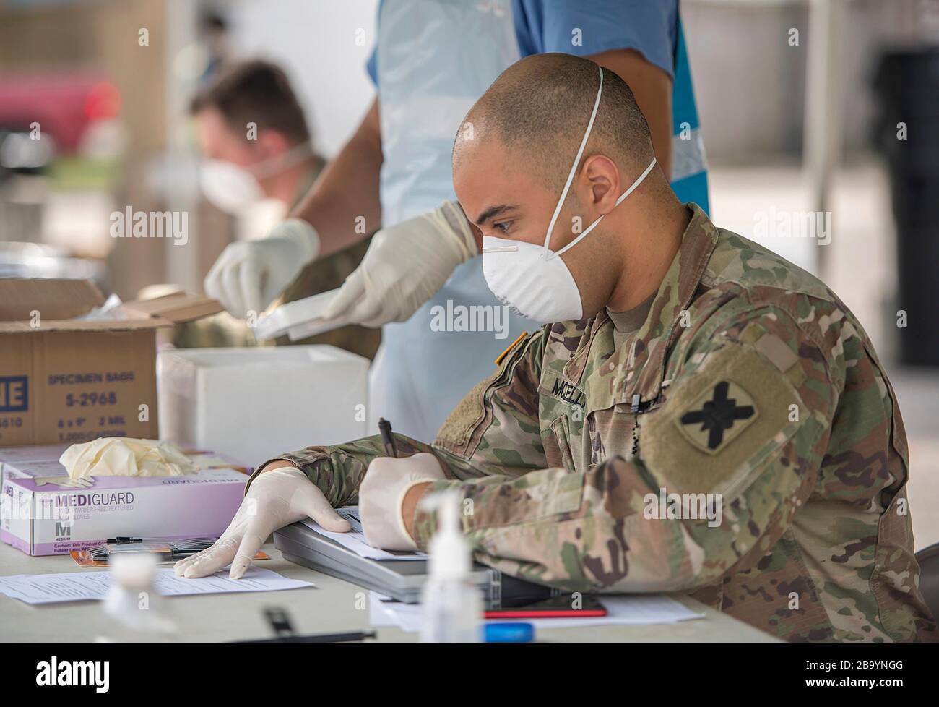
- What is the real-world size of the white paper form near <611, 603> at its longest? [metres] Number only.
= 0.27
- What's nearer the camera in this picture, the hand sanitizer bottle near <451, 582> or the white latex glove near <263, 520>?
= hand sanitizer bottle
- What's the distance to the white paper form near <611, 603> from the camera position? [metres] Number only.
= 1.48
